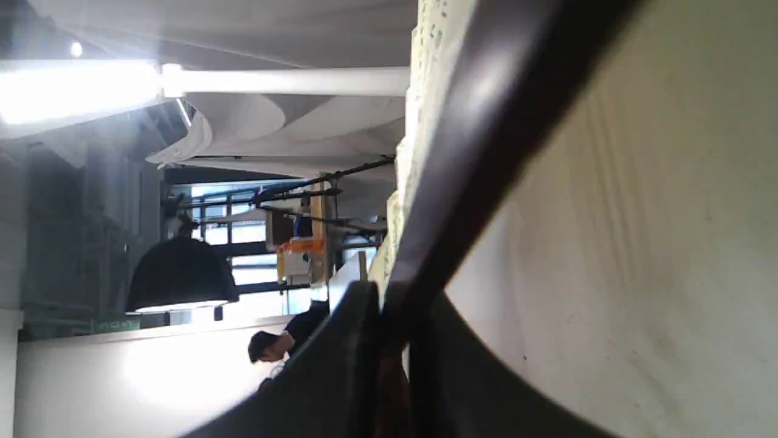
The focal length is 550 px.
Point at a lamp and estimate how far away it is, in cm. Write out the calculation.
Pixel: (182, 275)
Opposite edges: (174, 238), (182, 310)
Apparent span = √((182 − 174)² + (310 − 238)²) = 72 px
Real span ≈ 50.2 cm
Depth = focal length × real span / apparent span = 550 × 50.2 / 72 = 383.5 cm
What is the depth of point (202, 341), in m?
4.032
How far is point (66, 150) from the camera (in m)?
4.792
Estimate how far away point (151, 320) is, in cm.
474.6
